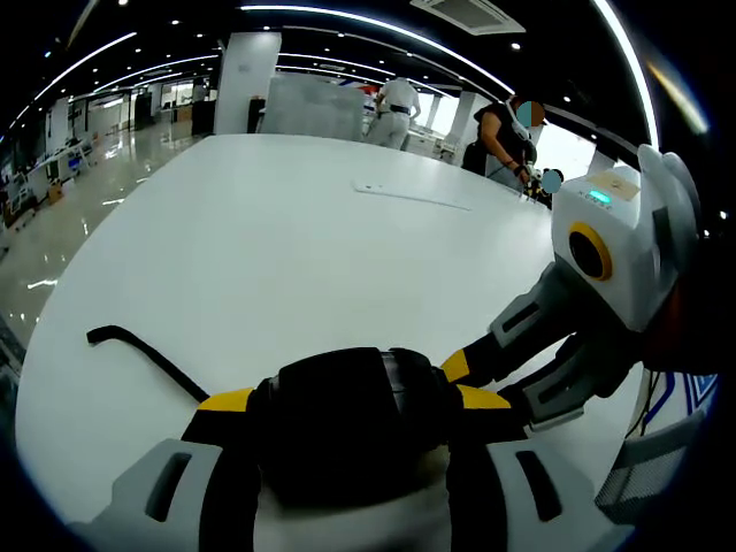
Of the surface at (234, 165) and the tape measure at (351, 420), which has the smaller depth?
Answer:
The tape measure at (351, 420).
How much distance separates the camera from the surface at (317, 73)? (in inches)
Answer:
172.1 inches.
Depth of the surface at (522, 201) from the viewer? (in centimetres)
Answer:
102.4 centimetres.
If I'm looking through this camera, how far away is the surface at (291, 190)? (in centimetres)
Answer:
38.6 centimetres.
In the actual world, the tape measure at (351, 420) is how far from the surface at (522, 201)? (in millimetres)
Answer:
1350 millimetres.
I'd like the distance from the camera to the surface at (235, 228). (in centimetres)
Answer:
27.0 centimetres.
